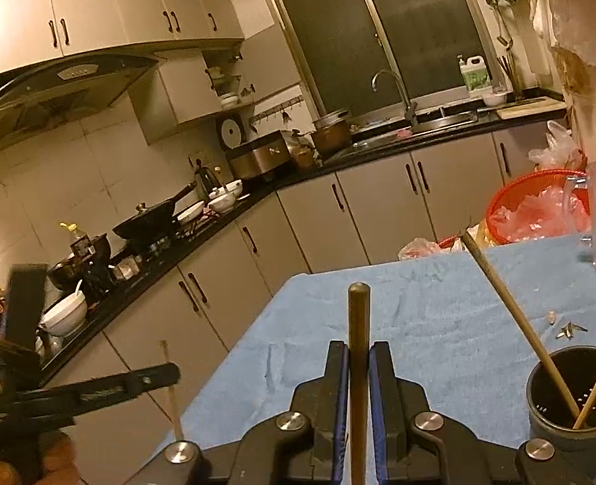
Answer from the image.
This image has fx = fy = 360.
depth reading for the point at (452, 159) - 138 cm
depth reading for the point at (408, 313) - 50 cm
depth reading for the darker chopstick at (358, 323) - 11 cm
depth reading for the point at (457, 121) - 143 cm
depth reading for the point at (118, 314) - 103 cm
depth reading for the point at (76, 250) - 102 cm
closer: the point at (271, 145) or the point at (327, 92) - the point at (271, 145)
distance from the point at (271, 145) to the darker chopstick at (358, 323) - 175 cm
